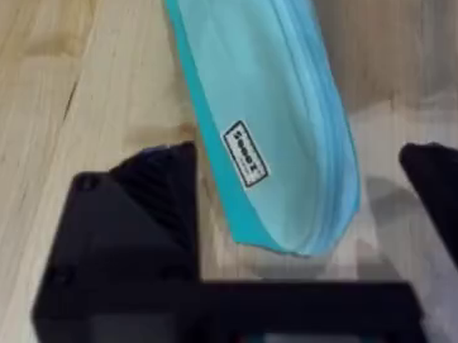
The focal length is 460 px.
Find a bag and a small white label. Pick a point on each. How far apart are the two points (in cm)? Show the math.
Bag: at (266, 100), depth ≈ 21.1 cm
Small white label: at (252, 167), depth ≈ 22.6 cm
Offset across the image ≈ 3.3 cm
Depth offset = 22.6 − 21.1 = 1.5 cm
Straight-line distance = √(offset across the image² + depth offset²) = √(3.3² + 1.5²) = 3.6 cm
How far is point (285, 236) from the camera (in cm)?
21.6
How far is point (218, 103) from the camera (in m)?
0.242
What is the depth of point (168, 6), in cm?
31.7
